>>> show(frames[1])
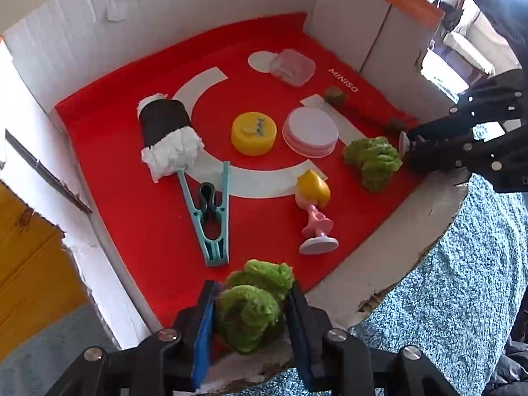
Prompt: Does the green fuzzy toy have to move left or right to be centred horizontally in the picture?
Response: left

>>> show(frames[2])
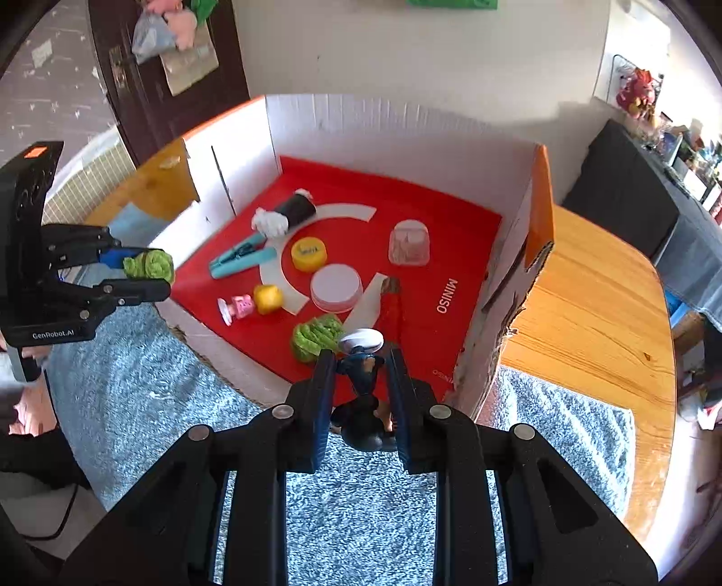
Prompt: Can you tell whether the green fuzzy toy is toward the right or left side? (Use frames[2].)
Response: left

